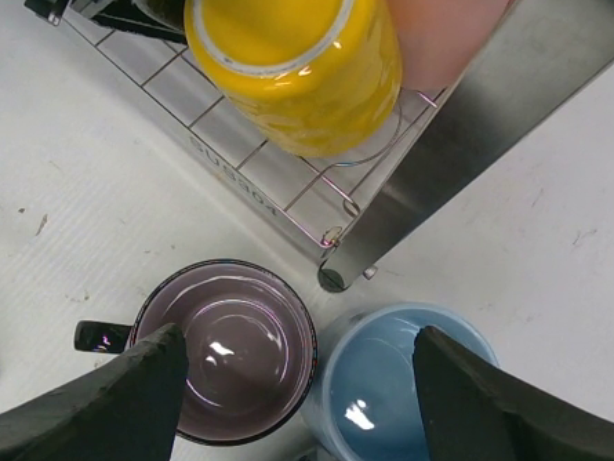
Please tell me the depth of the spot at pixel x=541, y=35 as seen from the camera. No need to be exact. About 10 cm.
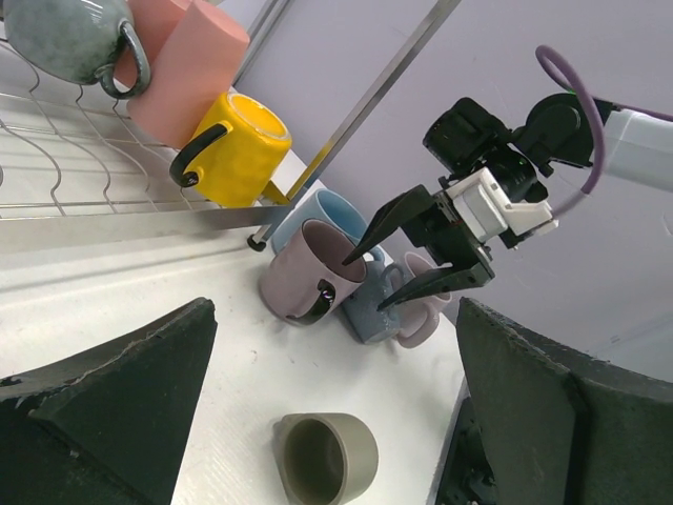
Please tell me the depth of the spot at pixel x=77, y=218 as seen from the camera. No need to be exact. About 25 cm.
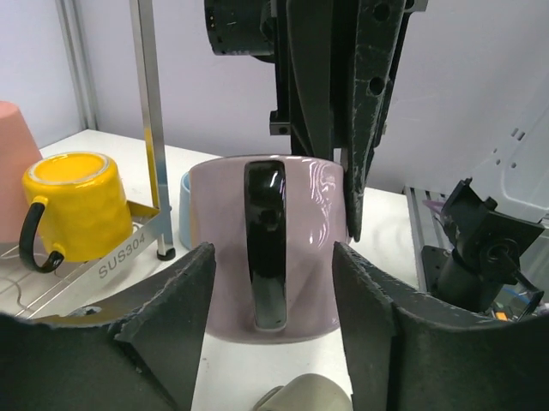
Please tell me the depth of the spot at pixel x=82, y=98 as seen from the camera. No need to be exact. About 74 cm.
